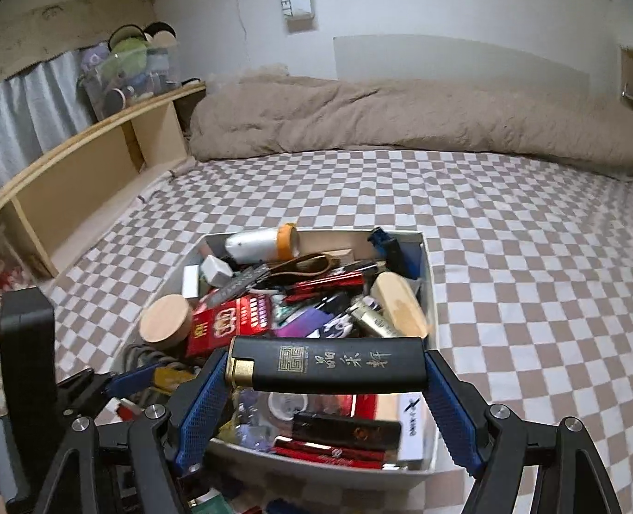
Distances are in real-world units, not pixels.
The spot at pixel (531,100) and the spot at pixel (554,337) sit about 84.3 cm from each other.
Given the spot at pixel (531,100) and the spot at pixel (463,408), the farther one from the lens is the spot at pixel (531,100).
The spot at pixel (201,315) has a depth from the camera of 26.7 cm.
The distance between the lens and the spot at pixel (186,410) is 6.8 cm.
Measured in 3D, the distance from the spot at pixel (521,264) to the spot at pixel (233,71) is 124.1 cm.
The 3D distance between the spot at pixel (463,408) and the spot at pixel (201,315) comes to 25.5 cm.
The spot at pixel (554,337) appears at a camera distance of 27.2 cm.
